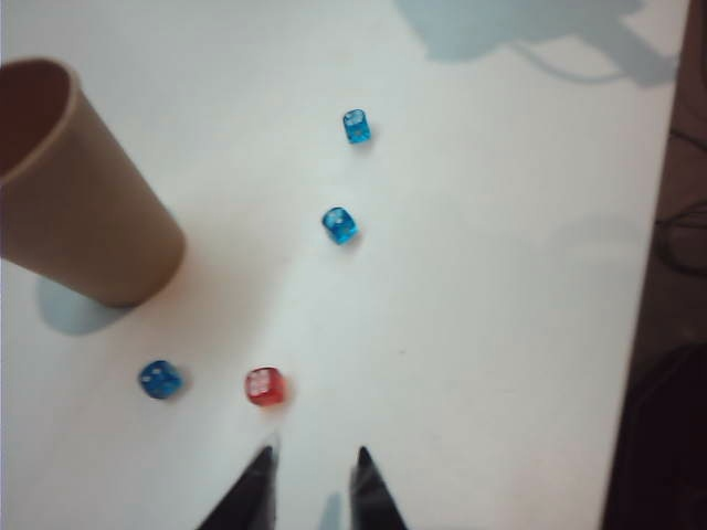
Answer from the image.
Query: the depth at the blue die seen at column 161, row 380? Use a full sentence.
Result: The range from the camera to the blue die seen at column 161, row 380 is 20.3 cm.
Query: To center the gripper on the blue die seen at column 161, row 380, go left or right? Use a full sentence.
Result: With respect to the fingers, the blue die seen at column 161, row 380 is located on the left.
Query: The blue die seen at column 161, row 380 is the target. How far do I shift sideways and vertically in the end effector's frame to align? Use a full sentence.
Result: The alignment correction needed for the blue die seen at column 161, row 380 in the gripper's own frame is 7.3 cm left and 6.0 cm down.
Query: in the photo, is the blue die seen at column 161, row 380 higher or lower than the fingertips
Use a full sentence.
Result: In the photo, the blue die seen at column 161, row 380 appears higher than the fingertips.
